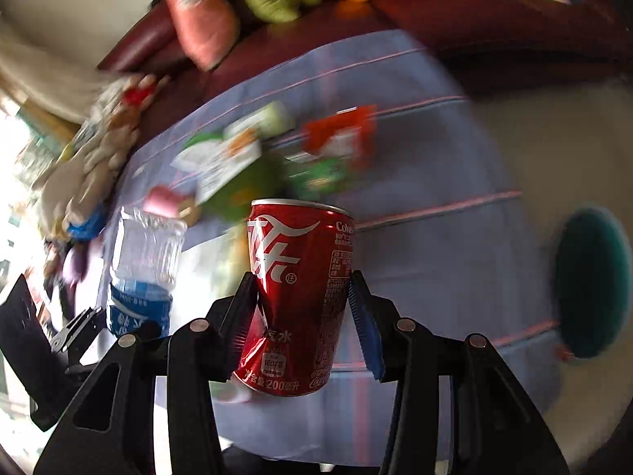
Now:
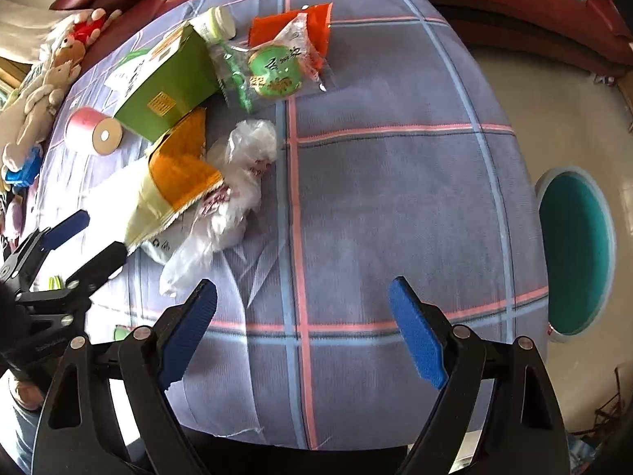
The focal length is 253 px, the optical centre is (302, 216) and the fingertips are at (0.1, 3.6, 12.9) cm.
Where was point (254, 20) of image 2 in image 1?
[311, 123]
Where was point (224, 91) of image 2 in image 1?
[291, 185]
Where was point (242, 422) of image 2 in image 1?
[303, 441]
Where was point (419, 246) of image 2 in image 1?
[446, 300]
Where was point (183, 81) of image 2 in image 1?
[258, 181]
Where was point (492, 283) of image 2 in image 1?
[504, 323]
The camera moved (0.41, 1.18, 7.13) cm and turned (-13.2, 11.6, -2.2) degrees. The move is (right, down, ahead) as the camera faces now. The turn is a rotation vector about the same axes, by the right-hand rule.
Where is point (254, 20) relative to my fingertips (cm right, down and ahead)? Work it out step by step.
In image 1: (311, 123)
Lens distortion: too large to triangulate
Depth: about 19.1 cm
Right of the camera: about -4.8 cm
Down from the camera: about -19.5 cm
From the fingertips = (right, down, depth) - fingertips = (-4.8, -19.5, 19.1) - (0.1, 3.6, 12.9) = (-4.9, -23.1, 6.2) cm
Is that point where the fingertips would close? no
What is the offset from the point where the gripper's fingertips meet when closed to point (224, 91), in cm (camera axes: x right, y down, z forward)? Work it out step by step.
In image 1: (291, 185)
Lens distortion: too large to triangulate
Depth: about 19.9 cm
Right of the camera: about -7.0 cm
Down from the camera: about -11.3 cm
From the fingertips = (right, down, depth) - fingertips = (-7.0, -11.3, 19.9) - (0.1, 3.6, 12.9) = (-7.1, -14.9, 7.0) cm
Is that point where the fingertips would close? no
